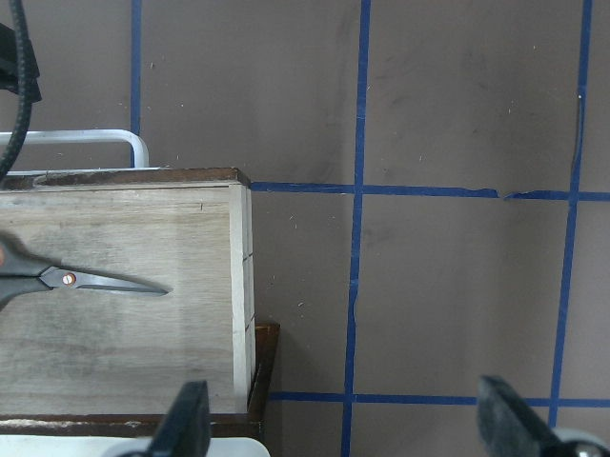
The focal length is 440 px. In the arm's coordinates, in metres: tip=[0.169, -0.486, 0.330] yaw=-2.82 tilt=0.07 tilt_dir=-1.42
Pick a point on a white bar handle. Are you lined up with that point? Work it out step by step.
White bar handle: pixel (53, 137)
Where the gripper would land: (317, 272)
Error right in the image ≈ -0.199 m
Error up in the image ≈ 0.128 m
Image right, in the arm's axes = (cos(yaw), sin(yaw)) = (cos(-2.82), sin(-2.82)) = (-0.949, -0.316)
Image up, in the arm's axes = (-sin(yaw), cos(yaw)) = (0.316, -0.949)
Move = error right · image right + error up · image up = -0.199 · (-0.949, -0.316) + 0.128 · (0.316, -0.949) = (0.229, -0.059) m
Goal = tip + move = (0.169, -0.486) + (0.229, -0.059) = (0.398, -0.545) m
Distance to move = √(0.229² + (-0.059)²) = 0.236 m
Lined up (within 0.02 m)? 0.236 ≥ 0.02, so no
